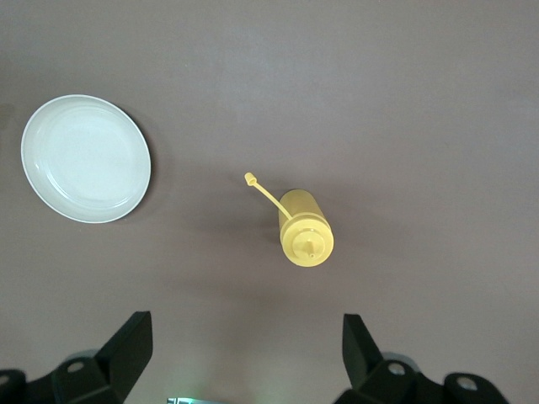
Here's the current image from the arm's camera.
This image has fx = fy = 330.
The lateral move that lines the hand up with the yellow plastic squeeze bottle is 2.1 in right.
Relative to where the jaws point in the wrist view, the yellow plastic squeeze bottle is 0.1 in up.
Depth-wise, along the approach, the yellow plastic squeeze bottle lies in front of the fingers by 8.5 in.
